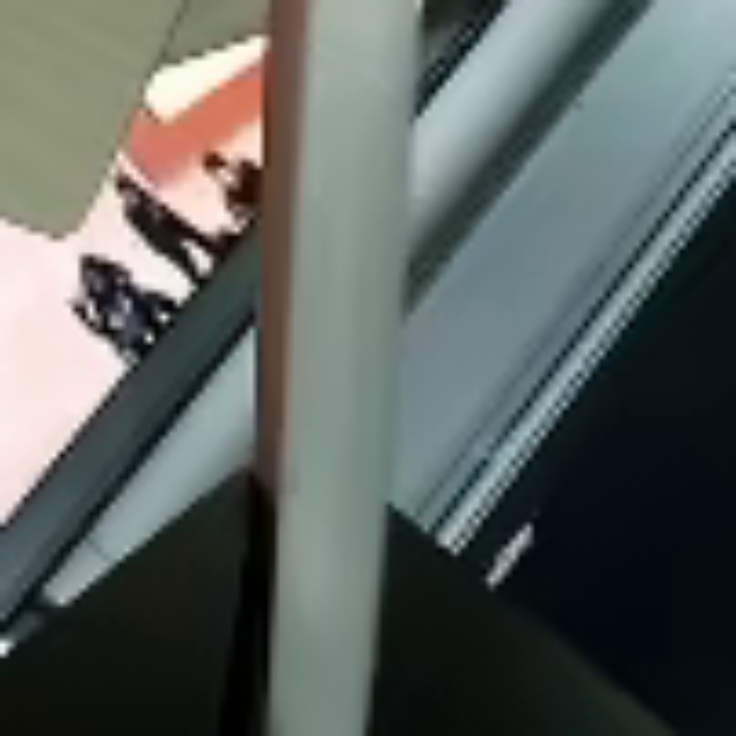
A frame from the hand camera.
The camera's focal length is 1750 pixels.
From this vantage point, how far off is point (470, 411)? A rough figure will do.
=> Measured from the camera, point (470, 411) is 39 cm away.
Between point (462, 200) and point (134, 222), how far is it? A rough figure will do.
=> As the crow flies, point (134, 222) to point (462, 200) is 8 cm.
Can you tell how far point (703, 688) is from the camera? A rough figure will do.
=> In camera coordinates, point (703, 688) has a depth of 40 cm.
